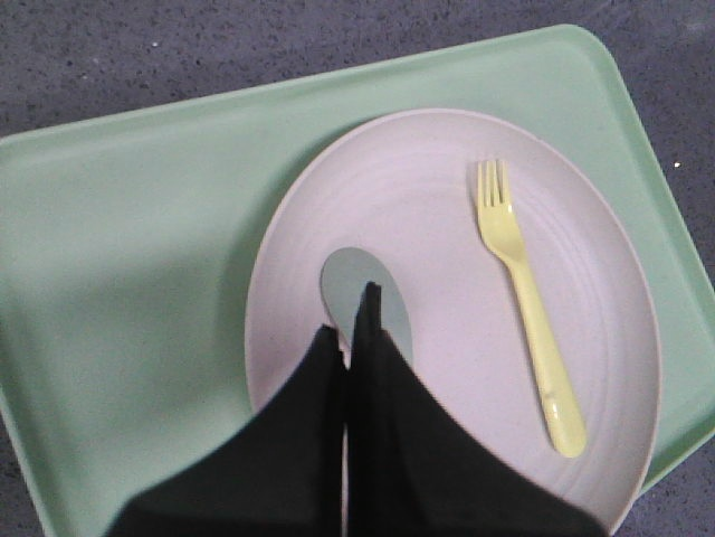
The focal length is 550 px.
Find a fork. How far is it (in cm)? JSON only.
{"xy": [499, 229], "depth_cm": 30.6}
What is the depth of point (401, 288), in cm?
27.8
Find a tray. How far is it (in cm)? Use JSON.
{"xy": [135, 213], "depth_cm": 23.8}
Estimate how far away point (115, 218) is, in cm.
23.4
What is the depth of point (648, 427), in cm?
29.2
